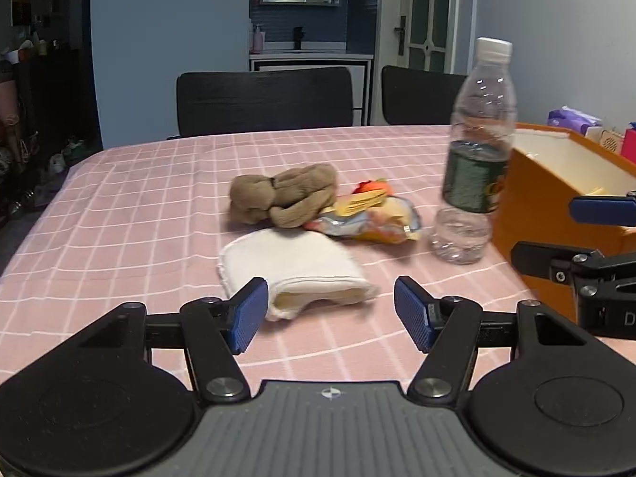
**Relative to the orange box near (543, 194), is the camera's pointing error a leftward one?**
Yes

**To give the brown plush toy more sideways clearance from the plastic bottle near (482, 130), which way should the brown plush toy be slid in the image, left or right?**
Left

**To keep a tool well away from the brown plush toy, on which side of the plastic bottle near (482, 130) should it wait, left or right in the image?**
Right

